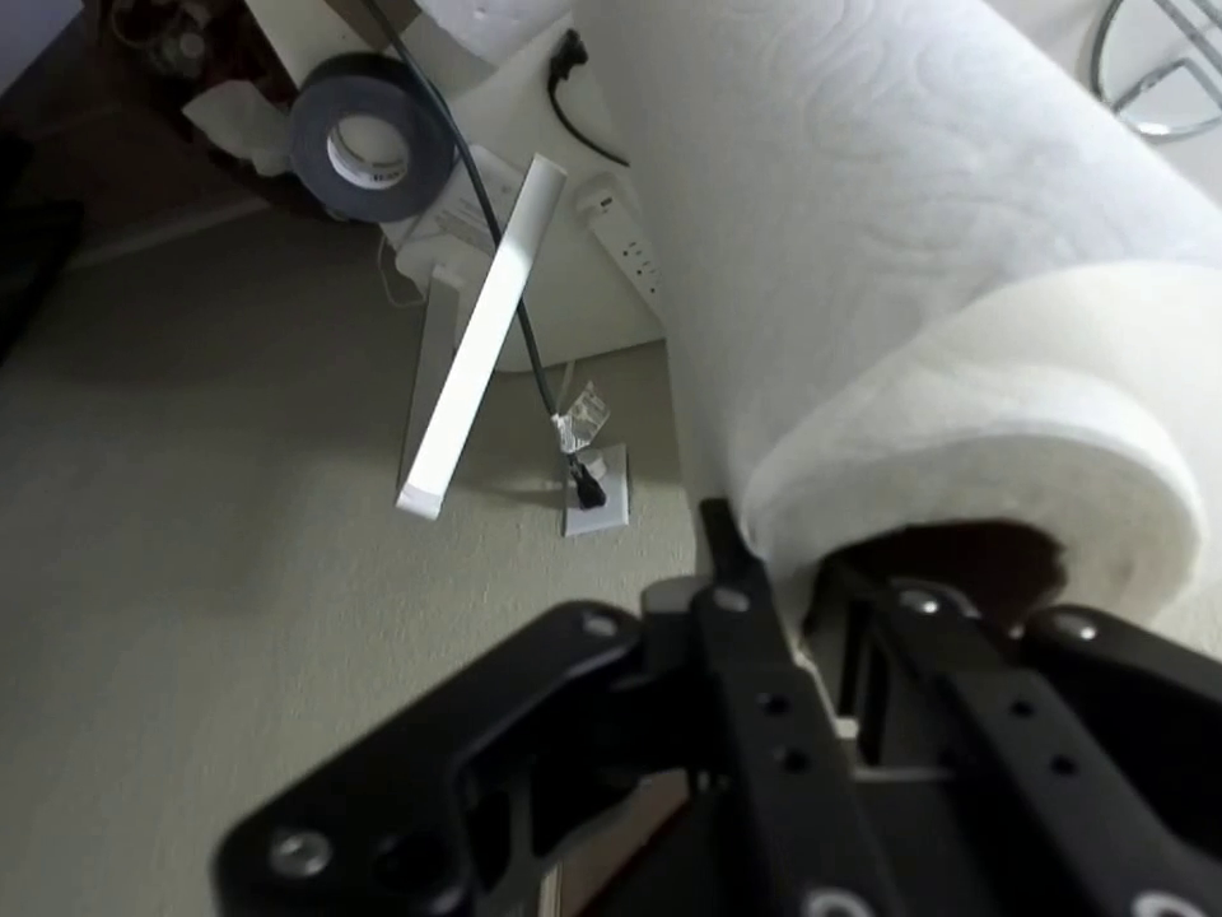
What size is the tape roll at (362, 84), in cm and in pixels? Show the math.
Physical size ~ 15.7 cm
Edges: (316, 69), (416, 213)
Size in pixels = sqrt((416 - 316)**2 + (213 - 69)**2) = 175 px
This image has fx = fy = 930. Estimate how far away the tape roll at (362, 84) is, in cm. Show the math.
Depth = focal length * physical size / size in pixels = 930 * 15.7 / 175 = 83.4 cm
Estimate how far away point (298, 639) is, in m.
1.00
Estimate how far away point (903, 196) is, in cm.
13.1
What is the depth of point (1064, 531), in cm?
13.2
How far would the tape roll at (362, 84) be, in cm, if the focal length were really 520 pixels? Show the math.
Depth = focal length * physical size / size in pixels = 520 * 15.7 / 175 = 46.7 cm
